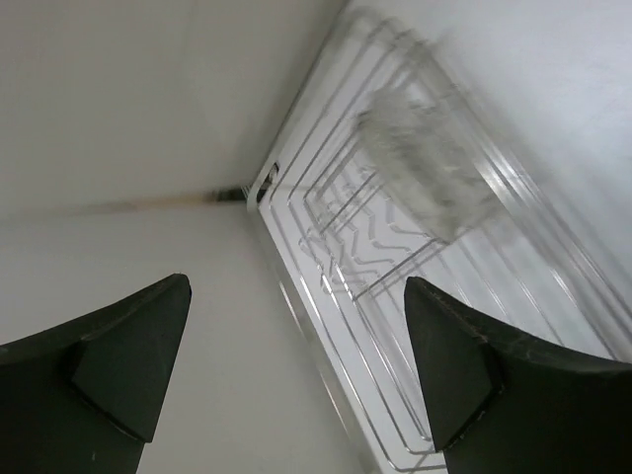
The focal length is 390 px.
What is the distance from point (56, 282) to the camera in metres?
0.56

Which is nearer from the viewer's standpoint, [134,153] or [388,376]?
[388,376]

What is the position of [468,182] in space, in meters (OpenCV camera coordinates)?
(0.163, -0.060, 0.394)

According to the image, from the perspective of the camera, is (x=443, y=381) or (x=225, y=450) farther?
(x=225, y=450)

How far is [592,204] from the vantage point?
312 mm

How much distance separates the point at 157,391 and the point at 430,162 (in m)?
0.27

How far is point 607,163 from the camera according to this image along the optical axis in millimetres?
299

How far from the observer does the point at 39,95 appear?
1.441 ft

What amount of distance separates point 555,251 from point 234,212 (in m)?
0.57

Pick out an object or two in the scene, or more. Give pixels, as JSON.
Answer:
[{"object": "clear glass plate", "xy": [425, 168]}]

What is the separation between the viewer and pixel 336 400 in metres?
0.65

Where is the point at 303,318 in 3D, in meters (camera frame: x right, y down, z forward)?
(-0.009, 0.139, 0.694)

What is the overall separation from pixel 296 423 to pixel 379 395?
15.0 centimetres

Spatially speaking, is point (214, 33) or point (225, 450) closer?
point (214, 33)

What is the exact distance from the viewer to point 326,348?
646 millimetres

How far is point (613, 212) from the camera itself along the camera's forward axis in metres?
0.30

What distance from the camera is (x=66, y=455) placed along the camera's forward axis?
79mm

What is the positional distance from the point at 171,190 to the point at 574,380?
0.71m
